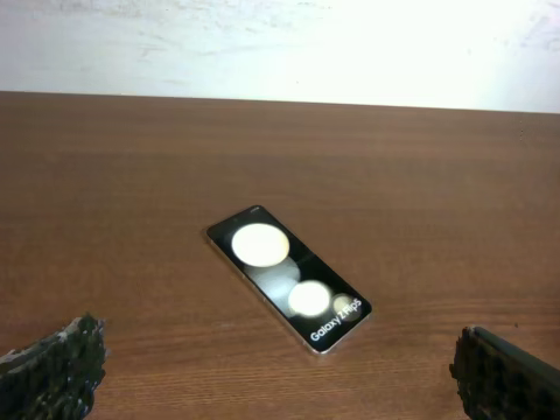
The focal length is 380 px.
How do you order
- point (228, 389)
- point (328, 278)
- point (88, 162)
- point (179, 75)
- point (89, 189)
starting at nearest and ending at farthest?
point (228, 389), point (328, 278), point (89, 189), point (88, 162), point (179, 75)

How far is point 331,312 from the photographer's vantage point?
1.072 ft

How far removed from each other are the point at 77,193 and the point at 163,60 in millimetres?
242

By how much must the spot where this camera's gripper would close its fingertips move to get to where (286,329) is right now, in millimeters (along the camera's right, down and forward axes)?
(5, 66, 221)

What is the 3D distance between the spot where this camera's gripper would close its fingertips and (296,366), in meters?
0.217

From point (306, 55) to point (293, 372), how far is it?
447 mm

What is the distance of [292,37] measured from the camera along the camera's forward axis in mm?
542

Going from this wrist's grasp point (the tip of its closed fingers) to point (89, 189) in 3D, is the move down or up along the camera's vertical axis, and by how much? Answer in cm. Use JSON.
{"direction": "up", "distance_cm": 5.6}

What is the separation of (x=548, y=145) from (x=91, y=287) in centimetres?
67.6

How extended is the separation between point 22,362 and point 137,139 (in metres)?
0.462

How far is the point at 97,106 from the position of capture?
542 millimetres

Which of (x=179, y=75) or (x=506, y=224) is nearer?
(x=506, y=224)

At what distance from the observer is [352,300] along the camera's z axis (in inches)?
13.26

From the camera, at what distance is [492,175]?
20.30 inches

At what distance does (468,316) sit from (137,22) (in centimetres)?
52.9

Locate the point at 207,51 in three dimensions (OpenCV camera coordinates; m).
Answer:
(-0.104, -0.226, 0.542)

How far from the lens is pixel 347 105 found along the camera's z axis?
62.0cm

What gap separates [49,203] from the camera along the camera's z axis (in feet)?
1.296

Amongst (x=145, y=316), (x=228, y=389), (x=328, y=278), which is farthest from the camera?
(x=328, y=278)

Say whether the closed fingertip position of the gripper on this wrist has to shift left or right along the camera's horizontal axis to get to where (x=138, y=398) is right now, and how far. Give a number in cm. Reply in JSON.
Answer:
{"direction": "left", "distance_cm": 10.0}

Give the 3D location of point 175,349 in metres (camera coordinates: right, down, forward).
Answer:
(-0.081, 0.108, 0.294)

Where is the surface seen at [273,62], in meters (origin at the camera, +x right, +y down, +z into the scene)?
(-0.009, -0.219, 0.563)

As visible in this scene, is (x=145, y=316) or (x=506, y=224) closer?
(x=145, y=316)

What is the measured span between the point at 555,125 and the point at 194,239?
25.82 inches

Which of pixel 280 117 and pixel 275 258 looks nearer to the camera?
pixel 275 258

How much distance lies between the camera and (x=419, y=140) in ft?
1.852

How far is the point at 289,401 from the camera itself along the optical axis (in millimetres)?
274
